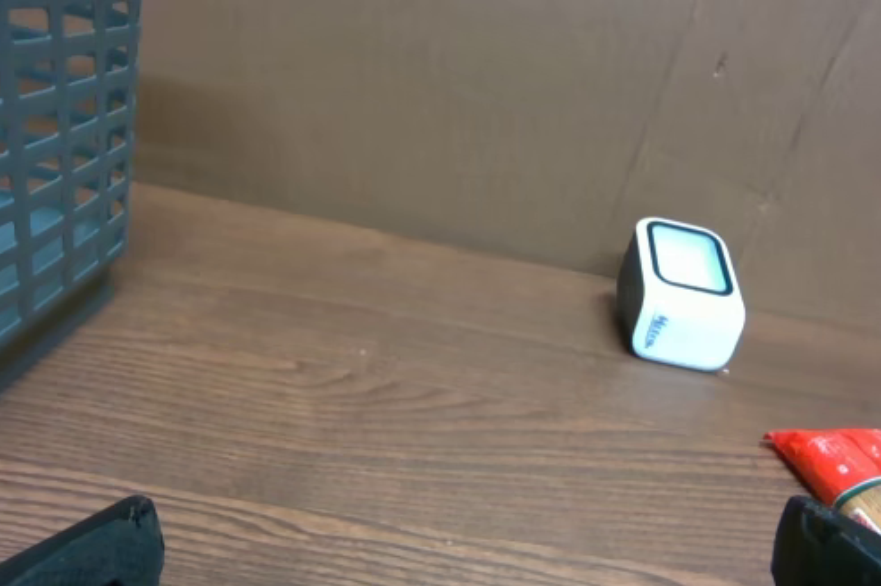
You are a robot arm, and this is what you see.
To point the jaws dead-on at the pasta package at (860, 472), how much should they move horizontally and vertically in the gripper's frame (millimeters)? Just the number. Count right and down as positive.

(+254, +173)

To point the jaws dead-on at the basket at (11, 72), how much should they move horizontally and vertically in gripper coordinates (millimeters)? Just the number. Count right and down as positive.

(-192, -61)

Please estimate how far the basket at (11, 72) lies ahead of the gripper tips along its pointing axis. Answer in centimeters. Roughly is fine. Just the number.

20

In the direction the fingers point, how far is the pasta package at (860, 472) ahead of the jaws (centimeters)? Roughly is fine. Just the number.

22

